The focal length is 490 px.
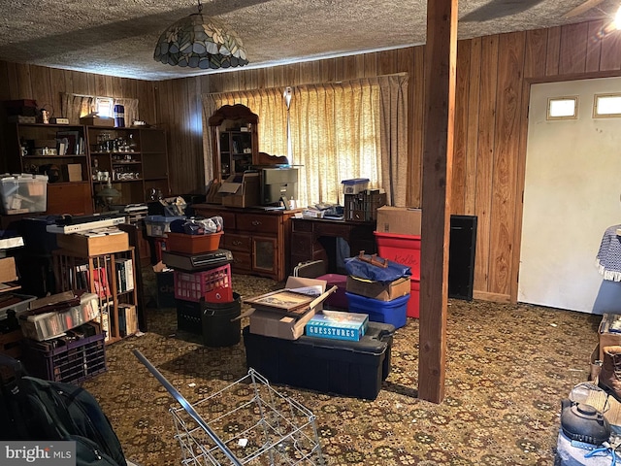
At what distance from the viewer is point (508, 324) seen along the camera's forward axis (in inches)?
156

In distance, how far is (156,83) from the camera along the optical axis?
6.82 metres

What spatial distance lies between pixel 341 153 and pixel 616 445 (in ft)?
12.6

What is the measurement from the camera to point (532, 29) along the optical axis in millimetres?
4094

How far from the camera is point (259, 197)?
5.53 meters

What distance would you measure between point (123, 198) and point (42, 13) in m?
3.28

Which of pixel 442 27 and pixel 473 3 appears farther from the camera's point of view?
pixel 473 3

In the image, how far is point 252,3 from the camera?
3299 mm

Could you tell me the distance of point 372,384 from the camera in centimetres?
277

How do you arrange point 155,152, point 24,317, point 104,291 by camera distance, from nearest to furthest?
point 24,317
point 104,291
point 155,152

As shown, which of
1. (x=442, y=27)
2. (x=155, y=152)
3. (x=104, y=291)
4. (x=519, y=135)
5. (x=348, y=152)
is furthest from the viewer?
(x=155, y=152)

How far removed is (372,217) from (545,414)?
2.47 metres

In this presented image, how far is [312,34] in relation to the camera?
421 cm

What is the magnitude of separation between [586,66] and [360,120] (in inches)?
82.2

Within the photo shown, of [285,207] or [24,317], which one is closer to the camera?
[24,317]

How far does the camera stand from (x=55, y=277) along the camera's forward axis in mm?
3727

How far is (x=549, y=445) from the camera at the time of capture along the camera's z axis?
236 centimetres

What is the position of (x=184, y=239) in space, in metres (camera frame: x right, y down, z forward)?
(-0.96, 0.05, 3.76)

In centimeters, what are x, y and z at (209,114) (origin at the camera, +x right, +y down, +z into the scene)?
(-131, -153, 634)

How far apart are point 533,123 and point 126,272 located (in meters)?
3.56

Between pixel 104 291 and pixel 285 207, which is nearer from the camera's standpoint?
pixel 104 291

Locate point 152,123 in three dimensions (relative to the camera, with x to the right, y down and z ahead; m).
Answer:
(-2.21, -1.53, 6.90)

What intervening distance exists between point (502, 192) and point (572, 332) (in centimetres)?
134
